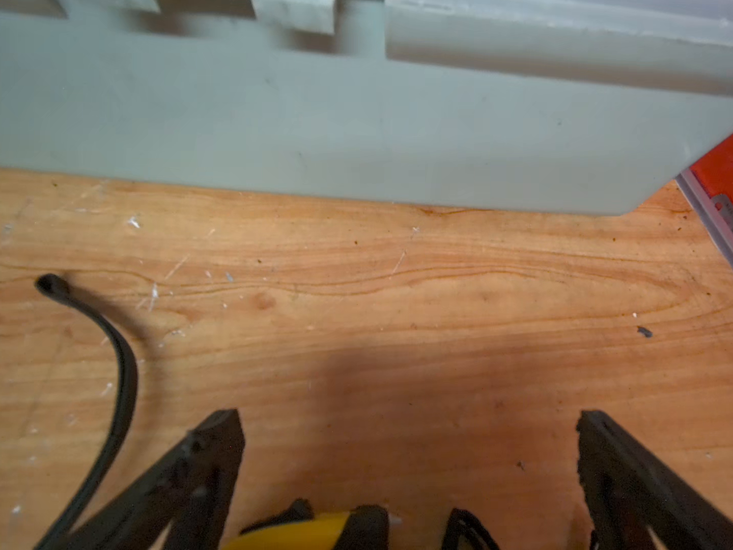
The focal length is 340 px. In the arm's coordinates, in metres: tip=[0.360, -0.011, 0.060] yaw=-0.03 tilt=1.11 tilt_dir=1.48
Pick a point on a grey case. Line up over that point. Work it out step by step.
Grey case: at (305, 114)
Going straight down, the gripper lands at: (400, 453)
Offset right in the picture ≈ -0.046 m
Offset up in the picture ≈ 0.097 m
Picture right, in the arm's axes = (cos(yaw), sin(yaw)) = (cos(-0.03), sin(-0.03)) = (1.000, -0.030)
Picture up, in the arm's axes = (-sin(yaw), cos(yaw)) = (0.030, 1.000)
Move = offset right × picture right + offset up × picture up = -0.046 × (1.000, -0.030) + 0.097 × (0.030, 1.000) = (-0.043, 0.098) m
Goal = tip + move = (0.360, -0.011) + (-0.043, 0.098) = (0.317, 0.087) m
Length of the move = √((-0.043)² + 0.098²) = 0.107 m
Already lined up (within 0.02 m)? 0.107 ≥ 0.02, so no
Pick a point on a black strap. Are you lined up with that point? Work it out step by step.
Black strap: at (128, 379)
Going straight down, the gripper lands at: (400, 453)
Offset right in the picture ≈ -0.105 m
Offset up in the picture ≈ 0.019 m
Picture right, in the arm's axes = (cos(yaw), sin(yaw)) = (cos(-0.03), sin(-0.03)) = (1.000, -0.030)
Picture up, in the arm's axes = (-sin(yaw), cos(yaw)) = (0.030, 1.000)
Move = offset right × picture right + offset up × picture up = -0.105 × (1.000, -0.030) + 0.019 × (0.030, 1.000) = (-0.104, 0.022) m
Goal = tip + move = (0.360, -0.011) + (-0.104, 0.022) = (0.256, 0.011) m
Length of the move = √((-0.104)² + 0.022²) = 0.106 m
Lined up (within 0.02 m)? 0.106 ≥ 0.02, so no
